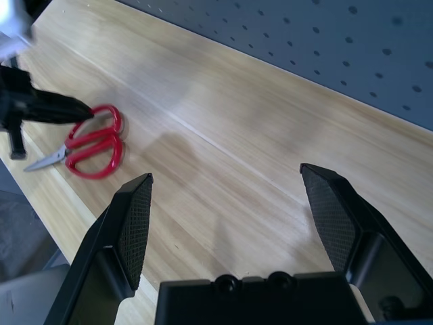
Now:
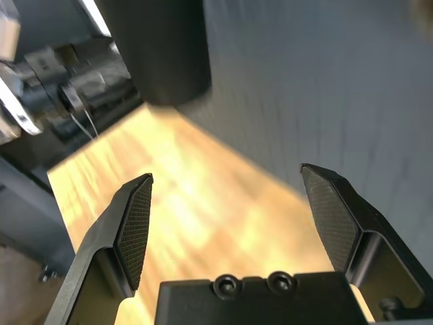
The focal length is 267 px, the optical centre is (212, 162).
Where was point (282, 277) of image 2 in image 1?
on the gripper
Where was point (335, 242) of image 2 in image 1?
on the gripper
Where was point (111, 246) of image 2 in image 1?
on the gripper
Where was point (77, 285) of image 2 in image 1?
on the gripper
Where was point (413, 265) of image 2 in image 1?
on the gripper
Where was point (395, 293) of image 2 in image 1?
on the gripper
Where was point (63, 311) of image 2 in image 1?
on the gripper
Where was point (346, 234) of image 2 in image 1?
on the gripper
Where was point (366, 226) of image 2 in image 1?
on the gripper
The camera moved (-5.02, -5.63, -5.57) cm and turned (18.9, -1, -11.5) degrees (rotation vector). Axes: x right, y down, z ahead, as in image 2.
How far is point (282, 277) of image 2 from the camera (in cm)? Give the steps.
Match in image 1: it moves with the camera, so can't triangulate
Estimated depth ≈ 6.4 cm
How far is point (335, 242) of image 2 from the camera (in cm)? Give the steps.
Match in image 1: it moves with the camera, so can't triangulate
Estimated depth ≈ 9.6 cm
